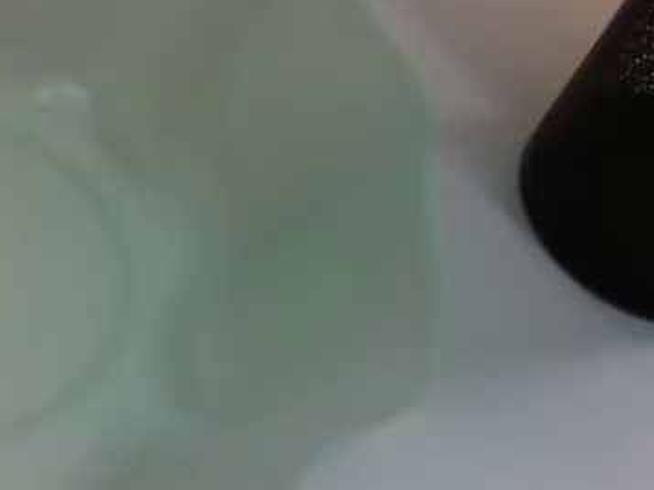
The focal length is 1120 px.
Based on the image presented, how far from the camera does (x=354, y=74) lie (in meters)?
0.267

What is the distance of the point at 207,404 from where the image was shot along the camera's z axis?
0.843ft

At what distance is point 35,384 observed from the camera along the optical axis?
0.832 ft

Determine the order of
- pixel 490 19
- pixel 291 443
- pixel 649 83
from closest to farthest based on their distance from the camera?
pixel 291 443, pixel 649 83, pixel 490 19

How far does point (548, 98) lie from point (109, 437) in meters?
0.181

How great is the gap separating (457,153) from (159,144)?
0.090 meters

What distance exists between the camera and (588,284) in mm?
316

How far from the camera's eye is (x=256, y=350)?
0.256m

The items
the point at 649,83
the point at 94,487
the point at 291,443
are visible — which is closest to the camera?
the point at 291,443

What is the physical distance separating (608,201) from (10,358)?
15.7 cm

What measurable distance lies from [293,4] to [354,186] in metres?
0.051

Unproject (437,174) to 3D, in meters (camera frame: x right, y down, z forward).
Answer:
(0.031, -0.020, 0.327)

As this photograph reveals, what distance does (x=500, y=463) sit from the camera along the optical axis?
278 millimetres

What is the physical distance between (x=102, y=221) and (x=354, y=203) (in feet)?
0.228

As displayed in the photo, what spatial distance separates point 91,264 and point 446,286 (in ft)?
0.313

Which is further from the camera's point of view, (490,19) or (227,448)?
(490,19)

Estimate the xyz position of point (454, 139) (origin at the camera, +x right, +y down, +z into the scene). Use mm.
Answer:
(37, -31, 336)

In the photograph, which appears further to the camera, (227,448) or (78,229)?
(78,229)

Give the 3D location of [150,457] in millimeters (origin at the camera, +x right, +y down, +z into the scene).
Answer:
(-40, 48, 249)

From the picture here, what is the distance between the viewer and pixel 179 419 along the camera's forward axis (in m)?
0.256

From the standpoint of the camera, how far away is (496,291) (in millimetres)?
308

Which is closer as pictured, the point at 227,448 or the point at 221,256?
the point at 227,448

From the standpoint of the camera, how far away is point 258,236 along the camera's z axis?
0.904 ft
